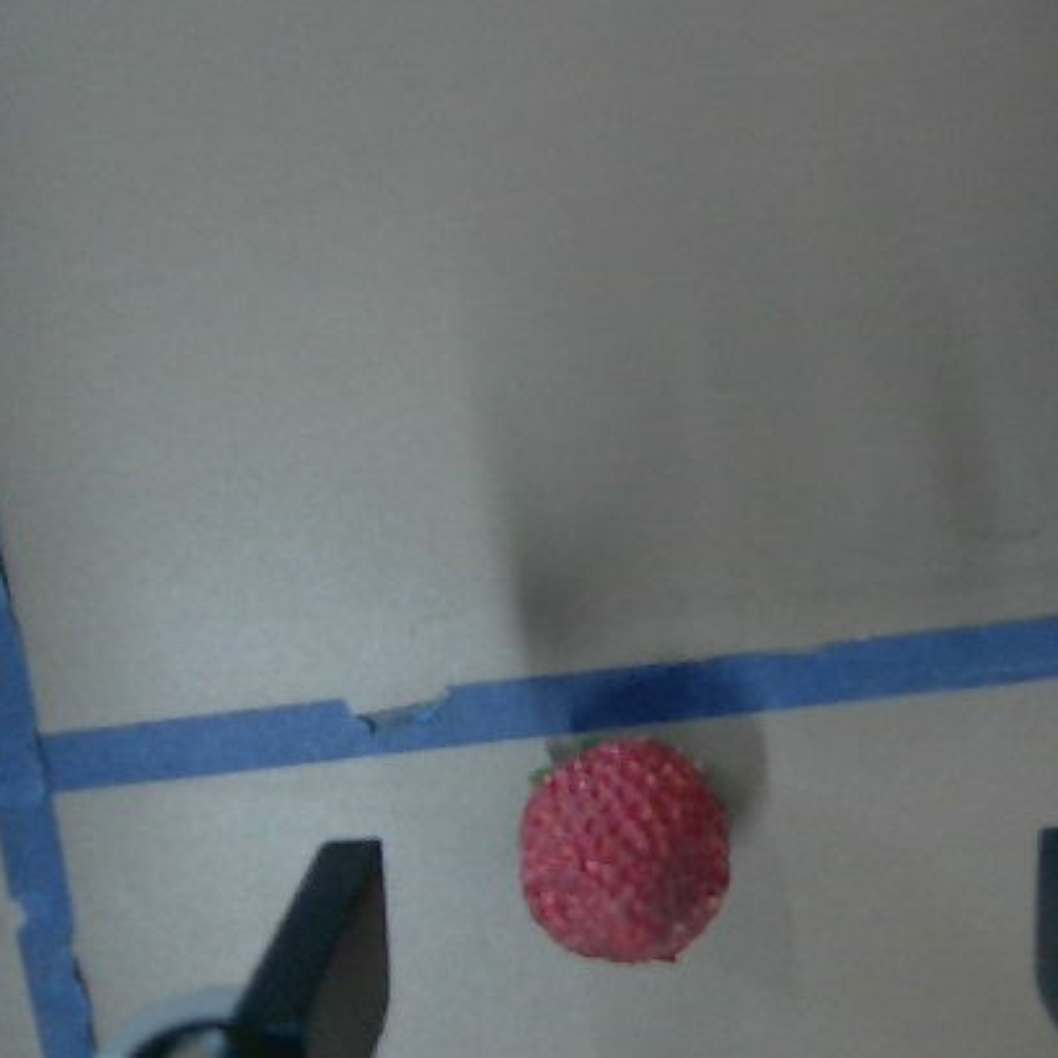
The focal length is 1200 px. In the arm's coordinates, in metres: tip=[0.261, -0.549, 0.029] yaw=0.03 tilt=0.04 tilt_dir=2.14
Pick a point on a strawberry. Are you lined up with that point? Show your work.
Strawberry: at (624, 857)
Going straight down, the gripper lands at: (703, 852)
Offset right in the picture ≈ -0.011 m
Offset up in the picture ≈ 0.000 m
Picture right, in the arm's axes = (cos(yaw), sin(yaw)) = (cos(0.03), sin(0.03)) = (1.000, 0.030)
Picture up, in the arm's axes = (-sin(yaw), cos(yaw)) = (-0.030, 1.000)
Move = offset right * picture right + offset up * picture up = -0.011 * (1.000, 0.030) + 0.000 * (-0.030, 1.000) = (-0.011, 0.000) m
Target = tip + move = (0.261, -0.549) + (-0.011, 0.000) = (0.250, -0.549) m
Length of the move = sqrt((-0.011)^2 + 0.000^2) = 0.011 m
Lined up (within 0.02 m)? 0.011 < 0.02, so yes
